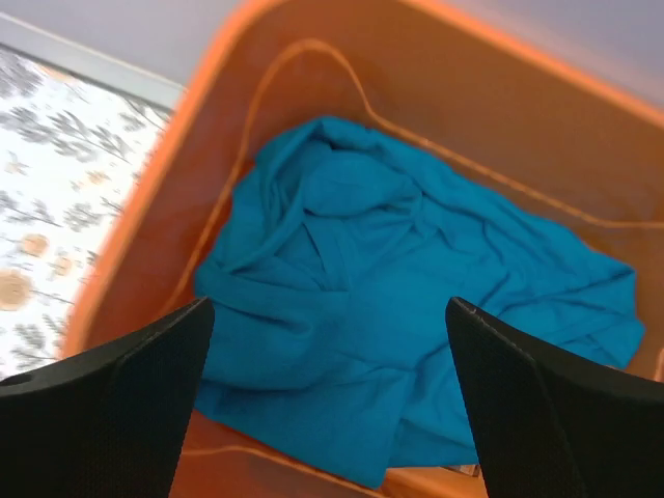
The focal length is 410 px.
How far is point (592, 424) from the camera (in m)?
0.065
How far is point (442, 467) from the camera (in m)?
0.315
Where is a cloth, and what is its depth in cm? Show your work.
Location: (351, 238)
Edges: (338, 474), (476, 185)
Span in pixels = √((476 − 338)² + (474 − 185)²) = 320 px
Physical span ≈ 23.8 cm
Distance = focal length × physical span ÷ span in pixels = 410 × 23.8 ÷ 320 = 30.5 cm
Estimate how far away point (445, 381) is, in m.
0.309
